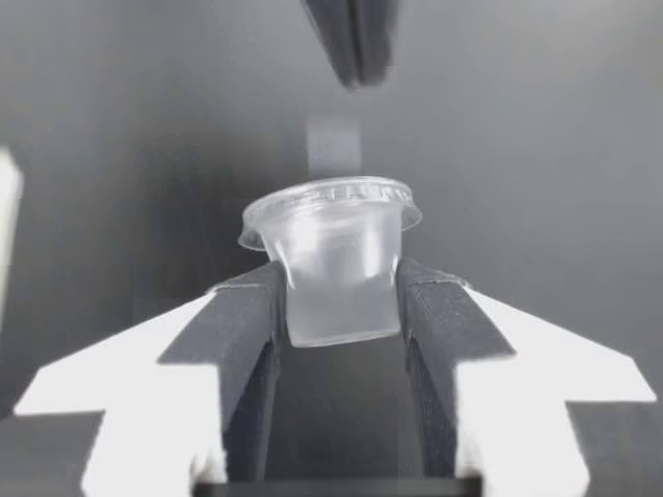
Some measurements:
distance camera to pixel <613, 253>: 235 millimetres
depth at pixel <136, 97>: 238 millimetres
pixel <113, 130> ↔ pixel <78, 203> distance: 30 millimetres
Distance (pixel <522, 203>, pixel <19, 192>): 172 millimetres
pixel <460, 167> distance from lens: 243 millimetres
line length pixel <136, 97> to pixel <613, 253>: 180 millimetres
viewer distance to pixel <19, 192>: 215 millimetres
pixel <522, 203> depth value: 240 millimetres
